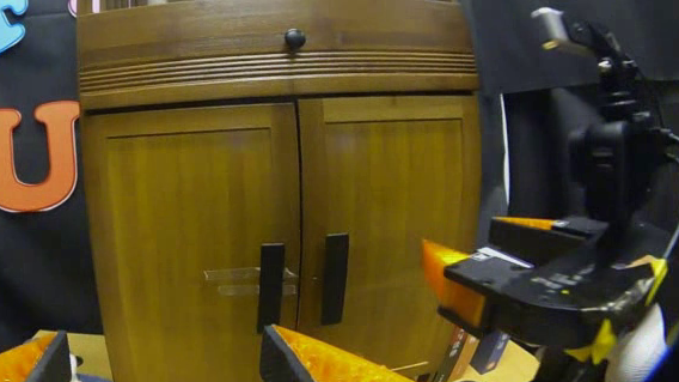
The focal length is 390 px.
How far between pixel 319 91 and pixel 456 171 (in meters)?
0.22

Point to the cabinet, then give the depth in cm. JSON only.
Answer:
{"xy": [277, 127], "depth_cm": 44.0}

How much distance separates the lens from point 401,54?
1.531 ft

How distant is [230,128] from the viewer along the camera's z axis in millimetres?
422

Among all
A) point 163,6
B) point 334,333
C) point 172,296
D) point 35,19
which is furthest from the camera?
point 35,19

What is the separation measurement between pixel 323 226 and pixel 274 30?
276 mm

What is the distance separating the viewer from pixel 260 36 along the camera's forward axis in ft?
1.36

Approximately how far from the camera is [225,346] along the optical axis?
1.563 ft

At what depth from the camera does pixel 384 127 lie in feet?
1.57

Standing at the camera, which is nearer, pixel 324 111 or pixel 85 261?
pixel 324 111

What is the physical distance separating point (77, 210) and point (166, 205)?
483 mm

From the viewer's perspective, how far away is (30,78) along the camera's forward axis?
626 mm

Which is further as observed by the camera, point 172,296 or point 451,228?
point 451,228

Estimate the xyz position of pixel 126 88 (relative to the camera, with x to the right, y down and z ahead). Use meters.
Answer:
(-0.237, -0.137, 0.372)

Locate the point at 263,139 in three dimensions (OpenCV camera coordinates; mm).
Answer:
(-88, -68, 437)

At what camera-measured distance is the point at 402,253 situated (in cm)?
51.6

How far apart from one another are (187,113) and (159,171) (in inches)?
3.37

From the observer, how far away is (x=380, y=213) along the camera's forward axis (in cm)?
49.6
